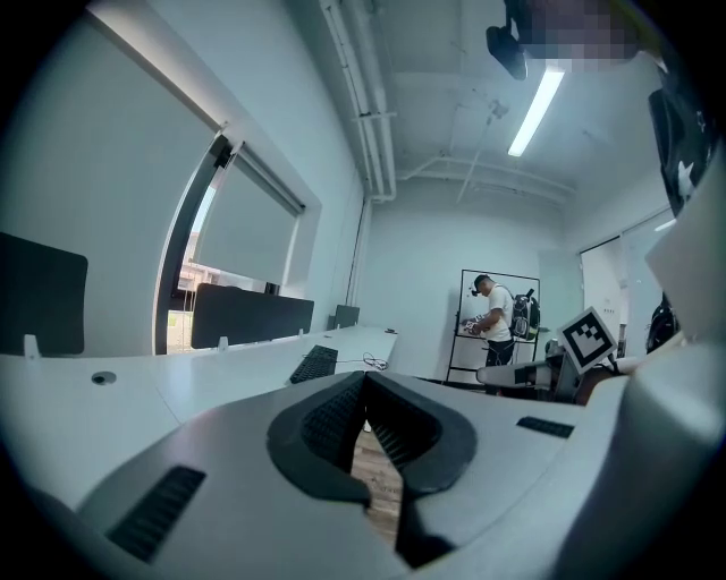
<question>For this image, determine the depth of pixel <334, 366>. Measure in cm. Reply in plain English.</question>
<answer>The z-distance from the camera to pixel <334, 366> is 63.6 centimetres.</answer>
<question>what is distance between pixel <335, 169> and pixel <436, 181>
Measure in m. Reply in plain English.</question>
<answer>Measured point to point, pixel <335, 169> and pixel <436, 181> are 2.014 metres apart.</answer>
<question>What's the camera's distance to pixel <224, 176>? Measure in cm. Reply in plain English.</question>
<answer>Relative to the camera, pixel <224, 176> sits at a depth of 60.6 centimetres.</answer>
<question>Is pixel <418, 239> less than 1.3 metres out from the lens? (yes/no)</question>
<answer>no</answer>
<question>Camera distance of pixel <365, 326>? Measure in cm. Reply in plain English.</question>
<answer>From where the picture was taken, pixel <365, 326> is about 226.9 centimetres away.</answer>
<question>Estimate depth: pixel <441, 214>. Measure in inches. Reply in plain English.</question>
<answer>The range from the camera to pixel <441, 214> is 94.9 inches.</answer>
